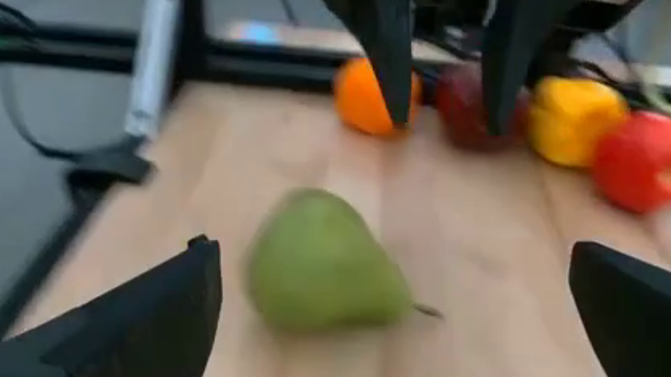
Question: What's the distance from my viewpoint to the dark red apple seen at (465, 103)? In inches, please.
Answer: Around 17.2 in.

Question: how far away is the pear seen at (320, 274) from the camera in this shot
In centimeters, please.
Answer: Its depth is about 26.7 cm.

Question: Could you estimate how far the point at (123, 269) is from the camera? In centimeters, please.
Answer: The depth is 32.8 cm.

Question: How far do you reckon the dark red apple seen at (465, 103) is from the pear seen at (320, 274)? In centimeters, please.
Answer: roughly 23.7 cm

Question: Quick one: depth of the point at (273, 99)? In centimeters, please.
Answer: It's roughly 51.9 cm from the lens.

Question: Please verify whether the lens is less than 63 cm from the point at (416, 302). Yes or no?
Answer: yes

